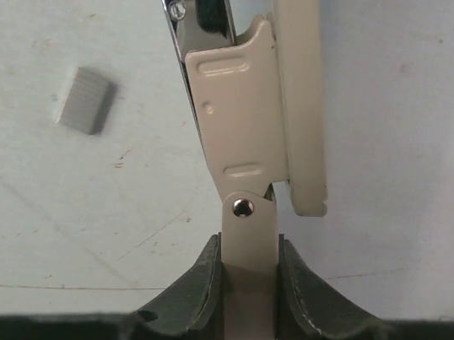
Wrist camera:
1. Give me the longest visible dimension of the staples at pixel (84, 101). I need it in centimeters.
2.4
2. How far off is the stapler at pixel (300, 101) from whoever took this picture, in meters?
0.090
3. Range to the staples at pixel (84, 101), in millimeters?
137
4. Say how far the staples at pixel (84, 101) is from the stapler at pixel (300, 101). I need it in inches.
3.5
